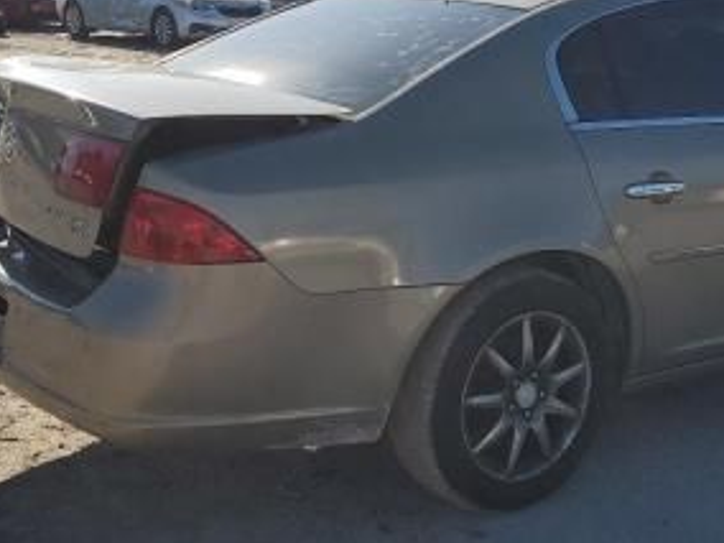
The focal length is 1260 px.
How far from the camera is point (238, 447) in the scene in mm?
3454

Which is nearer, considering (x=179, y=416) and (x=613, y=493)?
(x=179, y=416)

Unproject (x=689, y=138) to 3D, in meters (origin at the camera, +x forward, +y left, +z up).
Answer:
(4.06, -1.08, 0.44)

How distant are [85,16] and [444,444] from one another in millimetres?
19947

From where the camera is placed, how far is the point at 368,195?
134 inches

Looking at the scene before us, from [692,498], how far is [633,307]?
627mm

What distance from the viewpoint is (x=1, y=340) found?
12.2 feet

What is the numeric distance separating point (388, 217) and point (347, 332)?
0.33m

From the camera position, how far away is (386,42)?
4.06 metres

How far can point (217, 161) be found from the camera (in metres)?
3.32

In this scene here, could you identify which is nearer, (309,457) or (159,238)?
(159,238)

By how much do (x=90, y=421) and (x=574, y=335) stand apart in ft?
4.72

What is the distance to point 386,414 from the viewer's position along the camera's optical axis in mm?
3564

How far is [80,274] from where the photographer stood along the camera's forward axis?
11.6 ft

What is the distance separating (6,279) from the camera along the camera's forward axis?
3.74m

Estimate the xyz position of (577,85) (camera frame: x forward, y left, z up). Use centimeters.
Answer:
(394, -68, 59)

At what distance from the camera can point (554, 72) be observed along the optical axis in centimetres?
391

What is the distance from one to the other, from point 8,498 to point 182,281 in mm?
1132

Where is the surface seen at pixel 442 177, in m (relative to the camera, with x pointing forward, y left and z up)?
(3.53, -0.23, 0.27)

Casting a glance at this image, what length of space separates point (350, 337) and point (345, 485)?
2.57 ft
